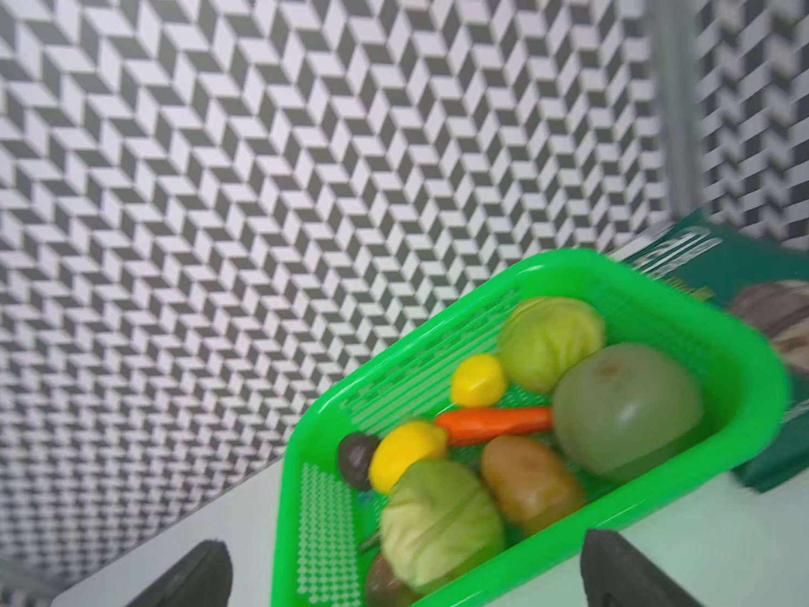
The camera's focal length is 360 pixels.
Operator: side-to-side offset of the green packet at x=792, y=294 from fingertips
Report lengths in centimeters. Number only. Count right as positive.
Robot: +33.5
Operator: gripper pushed 10 cm where it points... still short of the green packet at x=792, y=294?
Robot: Yep.
